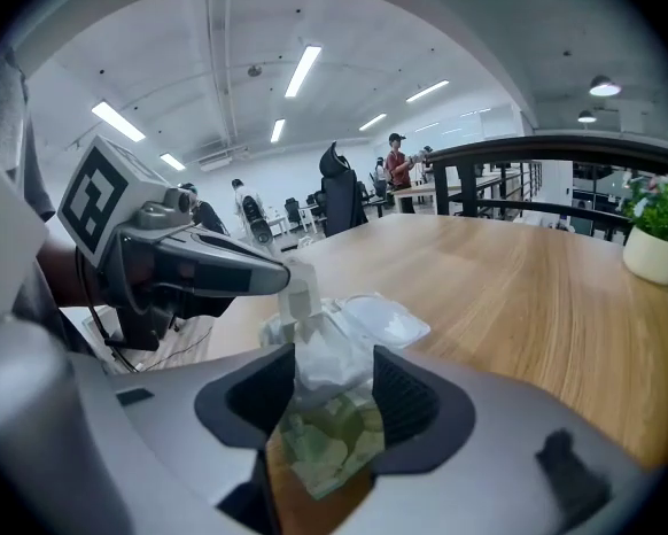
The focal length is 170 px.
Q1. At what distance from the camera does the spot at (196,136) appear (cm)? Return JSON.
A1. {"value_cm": 303}

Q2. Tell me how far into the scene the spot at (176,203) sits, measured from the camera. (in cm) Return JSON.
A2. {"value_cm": 11}

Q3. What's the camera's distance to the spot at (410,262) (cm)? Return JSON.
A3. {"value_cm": 35}

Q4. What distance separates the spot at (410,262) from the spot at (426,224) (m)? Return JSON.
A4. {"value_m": 0.29}

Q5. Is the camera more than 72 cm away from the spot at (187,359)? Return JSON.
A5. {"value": true}

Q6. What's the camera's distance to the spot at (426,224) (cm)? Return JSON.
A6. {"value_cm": 55}

